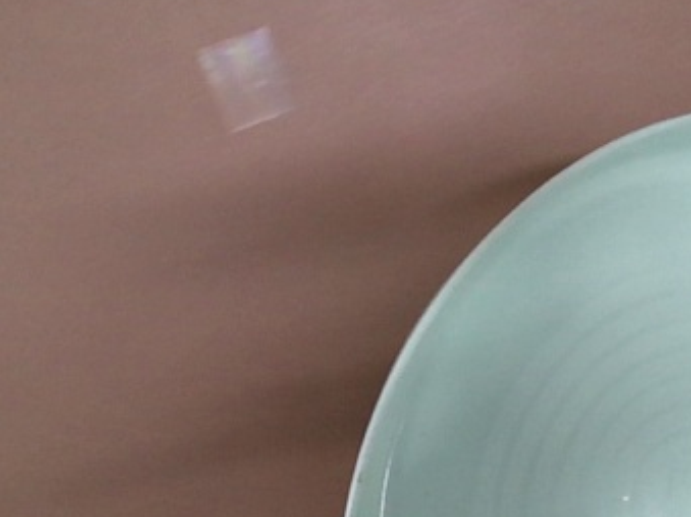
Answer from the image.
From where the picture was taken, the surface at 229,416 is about 298 mm away.
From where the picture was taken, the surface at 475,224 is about 274 mm away.
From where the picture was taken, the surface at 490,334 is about 164 mm away.
